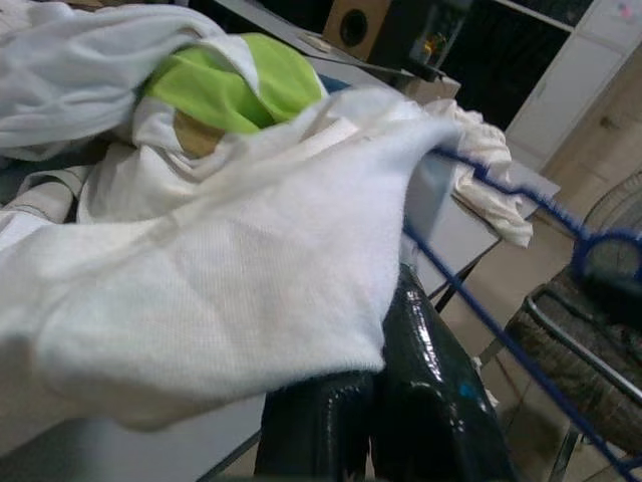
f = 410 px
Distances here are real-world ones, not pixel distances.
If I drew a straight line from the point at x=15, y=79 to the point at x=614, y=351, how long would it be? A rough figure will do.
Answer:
The distance is about 132 cm.
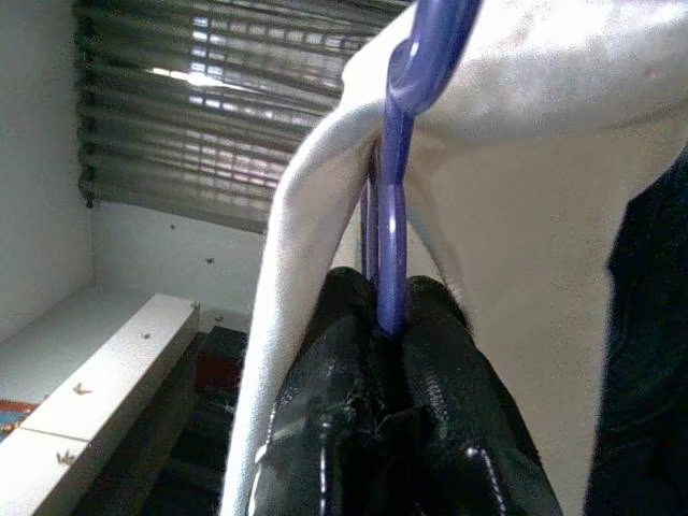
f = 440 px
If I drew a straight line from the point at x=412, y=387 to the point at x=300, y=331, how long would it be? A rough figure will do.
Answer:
The distance is about 2 cm.
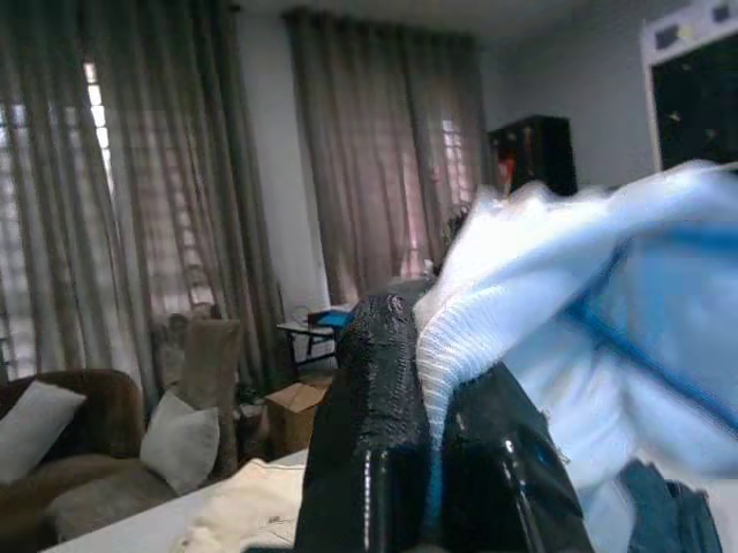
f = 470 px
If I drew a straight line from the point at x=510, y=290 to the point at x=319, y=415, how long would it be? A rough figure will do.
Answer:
The distance is about 4 cm.
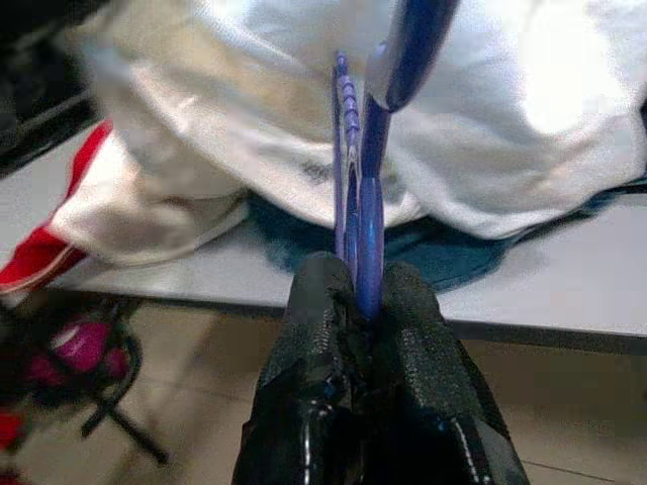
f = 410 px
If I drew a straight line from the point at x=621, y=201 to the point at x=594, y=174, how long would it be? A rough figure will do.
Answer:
The distance is about 5 cm.
